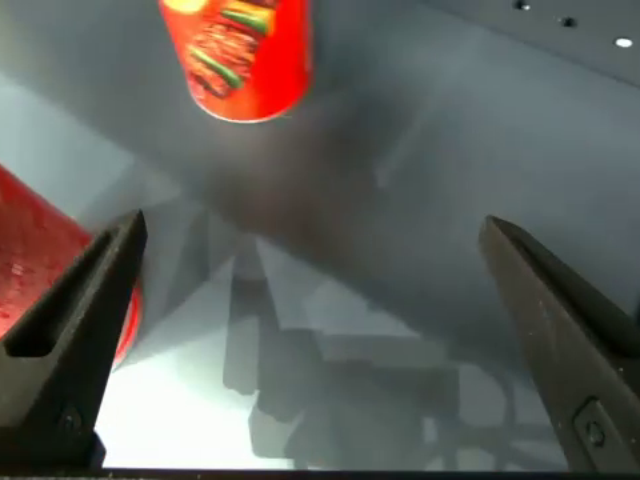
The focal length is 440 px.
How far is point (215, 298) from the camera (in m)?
0.22
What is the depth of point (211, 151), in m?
0.25
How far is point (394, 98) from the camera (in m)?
0.26
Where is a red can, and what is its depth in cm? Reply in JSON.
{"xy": [240, 39], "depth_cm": 19.4}
